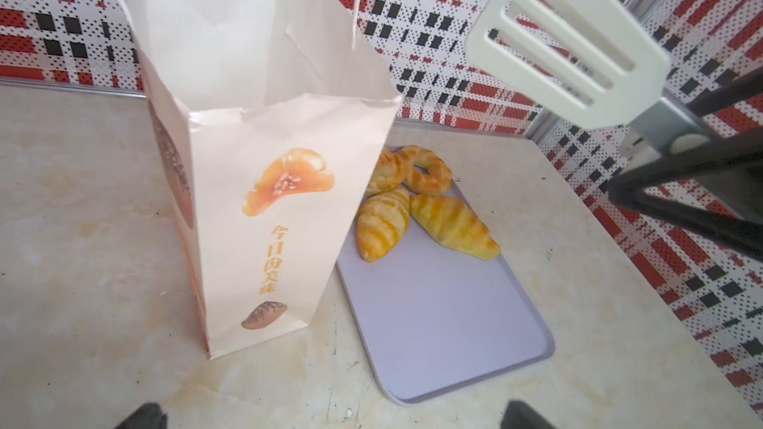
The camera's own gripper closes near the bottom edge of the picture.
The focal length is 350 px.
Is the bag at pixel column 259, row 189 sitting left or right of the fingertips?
left

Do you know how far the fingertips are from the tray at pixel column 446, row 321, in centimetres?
37.6 centimeters

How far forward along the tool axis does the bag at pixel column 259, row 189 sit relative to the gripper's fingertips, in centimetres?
11.4 centimeters

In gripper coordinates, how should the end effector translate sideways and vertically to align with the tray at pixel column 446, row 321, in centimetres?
14.7 centimeters right / 20.8 centimeters down

